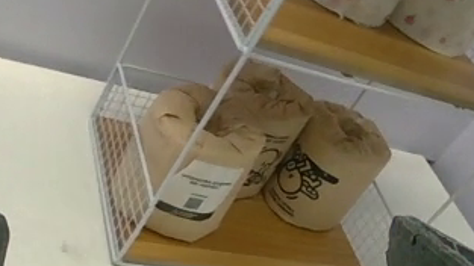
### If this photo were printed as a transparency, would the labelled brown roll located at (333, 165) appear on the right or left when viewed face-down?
Left

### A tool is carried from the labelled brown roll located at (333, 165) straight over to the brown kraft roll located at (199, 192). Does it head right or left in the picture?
Left

